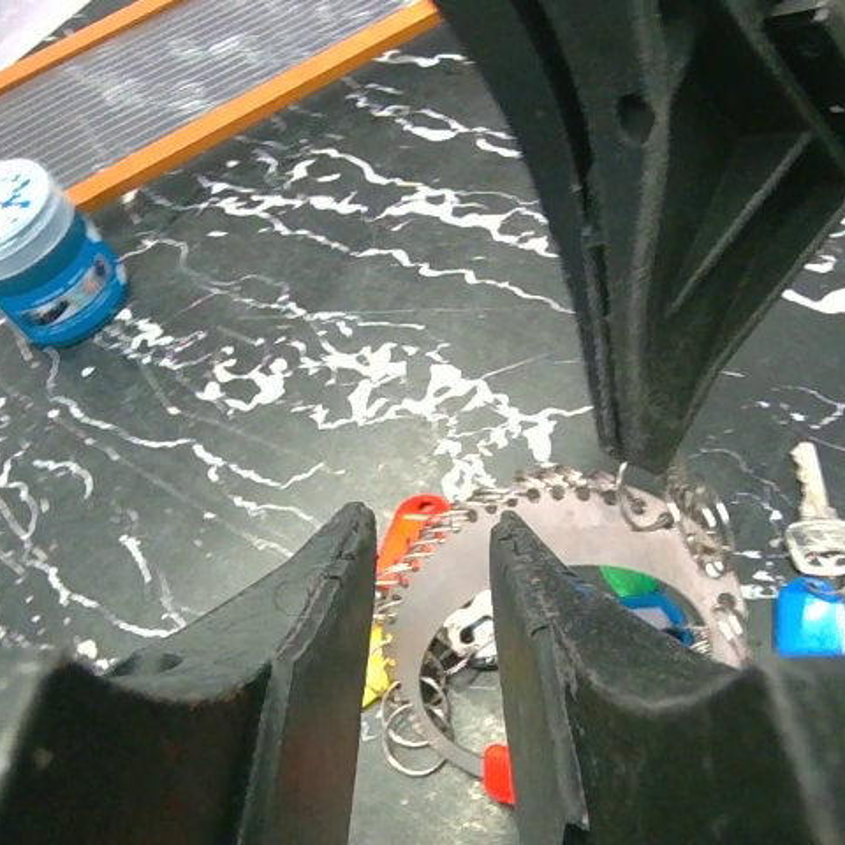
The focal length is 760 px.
Someone directly in front of the camera, looking back at it, wants to face the blue tag at 810,617. Should they turn left or right?
Left.
If the gripper slid straight sideways into the blue tag at 810,617, which side of the blue tag at 810,617, as the camera sees it, would take the hit, right or left?
Left.
